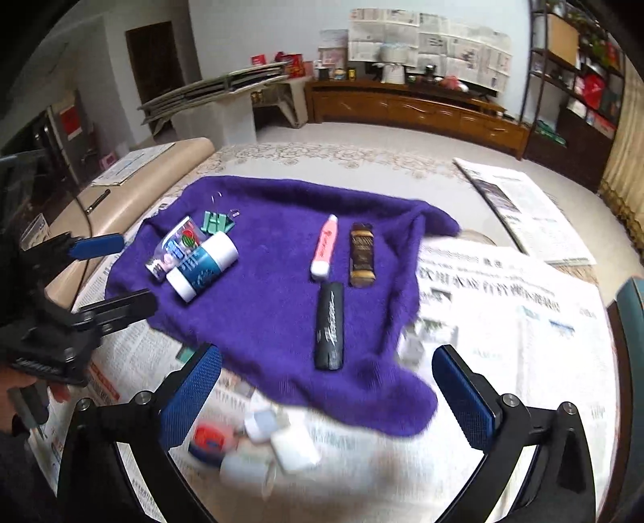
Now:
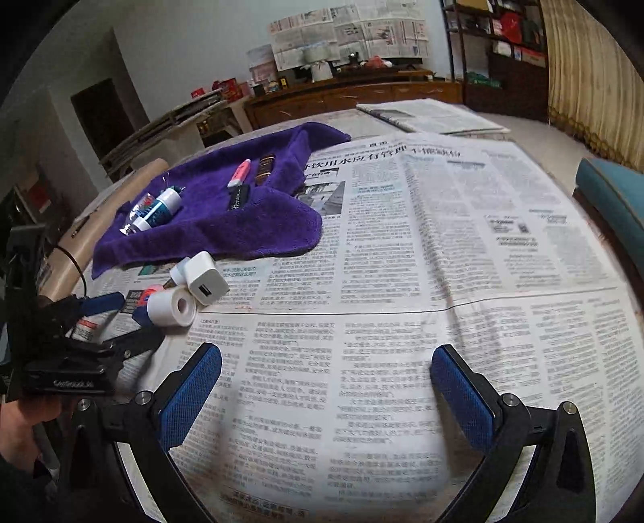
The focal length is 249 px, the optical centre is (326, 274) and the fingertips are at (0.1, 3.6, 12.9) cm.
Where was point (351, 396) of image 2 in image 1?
out of view
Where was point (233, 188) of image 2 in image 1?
[320, 282]
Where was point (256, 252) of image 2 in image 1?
[357, 421]
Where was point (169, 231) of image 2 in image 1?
[237, 355]
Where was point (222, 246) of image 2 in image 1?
[318, 405]
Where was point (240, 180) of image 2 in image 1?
[329, 265]
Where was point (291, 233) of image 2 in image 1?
[404, 415]
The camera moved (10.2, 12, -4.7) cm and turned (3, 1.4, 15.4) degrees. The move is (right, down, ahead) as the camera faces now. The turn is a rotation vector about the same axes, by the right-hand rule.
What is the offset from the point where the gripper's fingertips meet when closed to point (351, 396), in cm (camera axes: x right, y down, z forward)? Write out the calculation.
Same point in image 1: out of view, so can't triangulate
Depth ≈ 11.2 cm
Right of the camera ≈ 1.2 cm
Down from the camera ≈ 6.0 cm
From the fingertips = (right, down, depth) − fingertips = (1.2, 6.0, 11.2) − (0.1, 3.6, 12.9) = (1.1, 2.4, -1.7) cm
Between the fingers? no
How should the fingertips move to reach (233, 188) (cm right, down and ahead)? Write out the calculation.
Same point in image 1: (320, 282)
Lens distortion: too large to triangulate
Depth ≈ 27.2 cm
Right of the camera ≈ -11.3 cm
Down from the camera ≈ -10.4 cm
From the fingertips = (right, down, depth) − fingertips = (-11.3, -10.4, 27.2) − (0.1, 3.6, 12.9) = (-11.4, -14.0, 14.3) cm
Between the fingers? no
